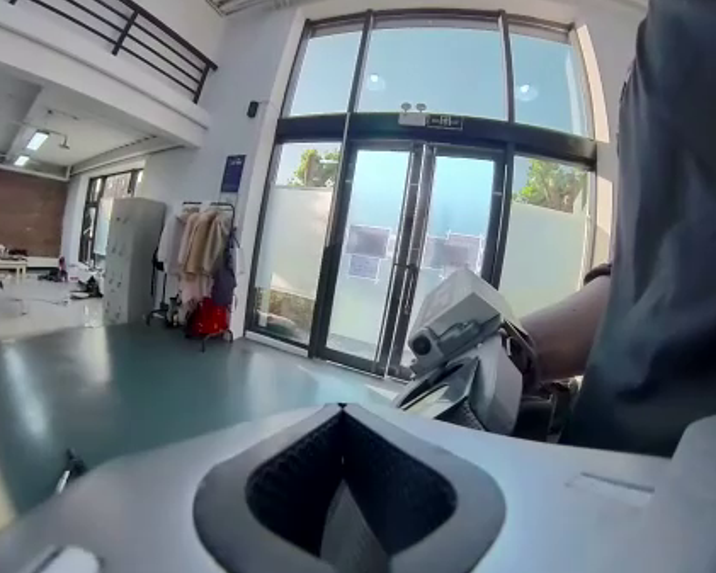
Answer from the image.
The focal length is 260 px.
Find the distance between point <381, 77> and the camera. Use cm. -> Around 244.4 cm.
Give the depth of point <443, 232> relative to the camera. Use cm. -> Around 245.4 cm.
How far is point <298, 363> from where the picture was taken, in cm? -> Around 261.9 cm.
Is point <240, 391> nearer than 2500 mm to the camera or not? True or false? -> True.
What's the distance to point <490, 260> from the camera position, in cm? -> Around 233.5 cm.
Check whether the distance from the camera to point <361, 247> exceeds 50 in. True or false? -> True.
